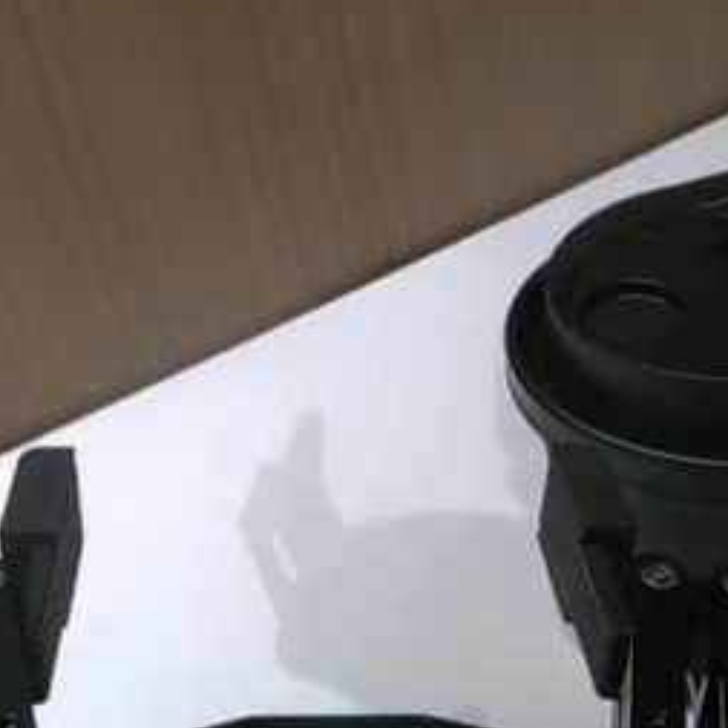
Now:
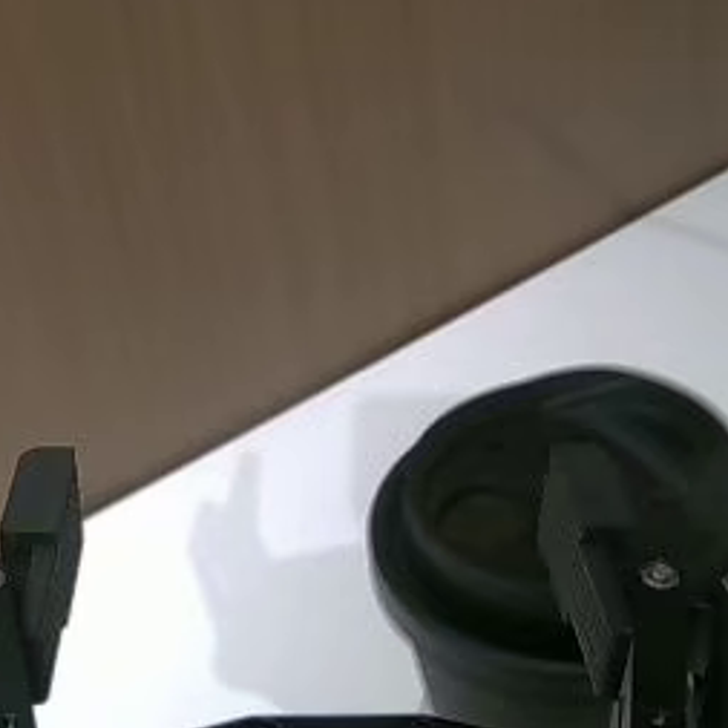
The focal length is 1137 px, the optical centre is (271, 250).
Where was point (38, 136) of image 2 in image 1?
[120, 17]
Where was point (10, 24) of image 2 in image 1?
out of view
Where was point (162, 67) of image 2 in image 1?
out of view
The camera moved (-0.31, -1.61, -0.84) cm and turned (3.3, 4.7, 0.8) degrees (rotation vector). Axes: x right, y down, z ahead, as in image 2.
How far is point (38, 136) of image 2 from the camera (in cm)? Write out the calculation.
Match in image 1: (120, 17)
Lens distortion: small
Corrected for the turn = (120, 17) rotated by (-3.3, -4.7, -0.8) degrees = (23, 84)
Parallax in y = 84 - 136 = -52 px
Pixels from centre = 84 - 250 = -166 px
Depth = (focal length · move down - pixels from centre · move ahead) / parallax = (1137 · (-1.61) - (-166) · (-0.84)) / (-52) = (-1830.57 - 139.44) / (-52) = -1970.01 / (-52) = 37.9 cm
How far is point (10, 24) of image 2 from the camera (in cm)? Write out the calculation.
Match in image 1: out of view, so can't triangulate
Estimated depth ≈ 35.3 cm
